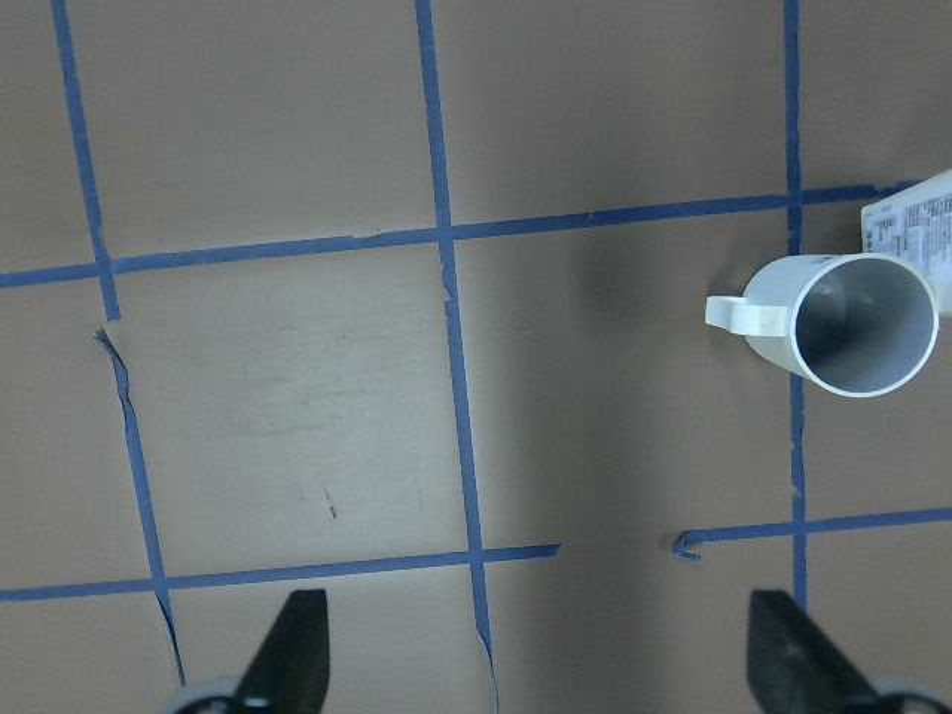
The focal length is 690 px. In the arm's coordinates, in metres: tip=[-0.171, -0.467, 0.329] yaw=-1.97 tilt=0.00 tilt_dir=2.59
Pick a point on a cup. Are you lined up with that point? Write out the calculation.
Cup: at (844, 320)
Where the gripper would land: (501, 385)
Offset right in the picture ≈ 0.238 m
Offset up in the picture ≈ 0.042 m
Picture right, in the arm's axes = (cos(yaw), sin(yaw)) = (cos(-1.97), sin(-1.97)) = (-0.389, -0.921)
Picture up, in the arm's axes = (-sin(yaw), cos(yaw)) = (0.921, -0.389)
Move = offset right × picture right + offset up × picture up = 0.238 × (-0.389, -0.921) + 0.042 × (0.921, -0.389) = (-0.054, -0.236) m
New position = tip + move = (-0.171, -0.467) + (-0.054, -0.236) = (-0.225, -0.703) m
Length of the move = √((-0.054)² + (-0.236)²) = 0.242 m
Lined up (within 0.02 m)? 0.242 ≥ 0.02, so no
